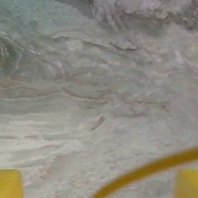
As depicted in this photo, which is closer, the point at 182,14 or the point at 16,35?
the point at 16,35

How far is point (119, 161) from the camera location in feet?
1.188

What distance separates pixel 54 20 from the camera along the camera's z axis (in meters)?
0.400

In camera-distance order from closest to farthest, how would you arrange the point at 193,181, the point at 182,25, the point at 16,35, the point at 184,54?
the point at 193,181 < the point at 16,35 < the point at 184,54 < the point at 182,25

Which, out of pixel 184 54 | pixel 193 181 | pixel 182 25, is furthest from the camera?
pixel 182 25

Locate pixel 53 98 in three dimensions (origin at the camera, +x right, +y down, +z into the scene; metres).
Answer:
(-0.044, -0.001, 0.352)

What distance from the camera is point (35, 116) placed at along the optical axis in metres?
0.332

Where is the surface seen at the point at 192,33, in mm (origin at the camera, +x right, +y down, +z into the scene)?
(142, -99, 551)

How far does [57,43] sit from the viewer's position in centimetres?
38.7

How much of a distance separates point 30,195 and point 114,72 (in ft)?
0.577

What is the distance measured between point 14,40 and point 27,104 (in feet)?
0.230

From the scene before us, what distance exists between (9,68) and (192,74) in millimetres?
266

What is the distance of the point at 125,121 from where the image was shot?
15.41 inches

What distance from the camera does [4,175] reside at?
3.43 inches

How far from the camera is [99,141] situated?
0.360 meters

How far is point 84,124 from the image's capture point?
1.177 feet

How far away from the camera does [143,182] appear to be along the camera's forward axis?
366mm

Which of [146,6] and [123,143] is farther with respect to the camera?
[146,6]

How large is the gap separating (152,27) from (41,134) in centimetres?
25.2

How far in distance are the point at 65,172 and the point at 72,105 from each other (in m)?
0.068

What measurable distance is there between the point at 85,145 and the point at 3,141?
0.079 meters

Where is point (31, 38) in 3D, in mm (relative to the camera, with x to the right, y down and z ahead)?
(-69, -62, 370)
